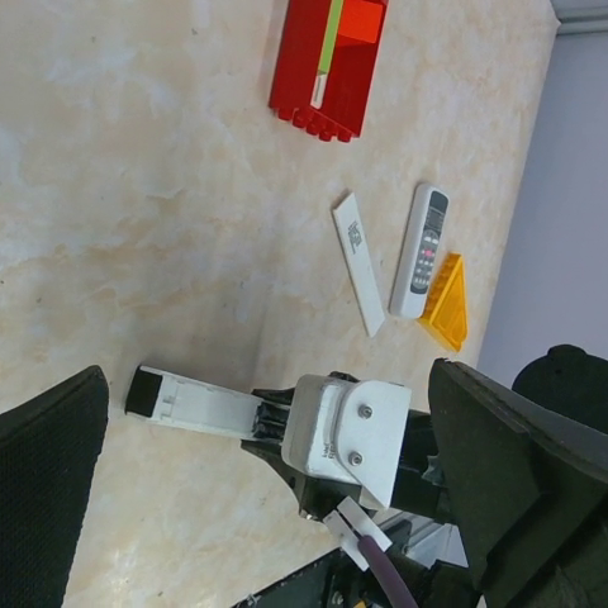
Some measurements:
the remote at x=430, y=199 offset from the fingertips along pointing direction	34 cm
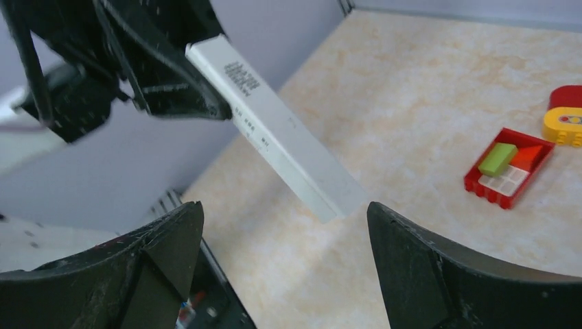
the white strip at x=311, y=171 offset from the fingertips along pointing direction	4 cm
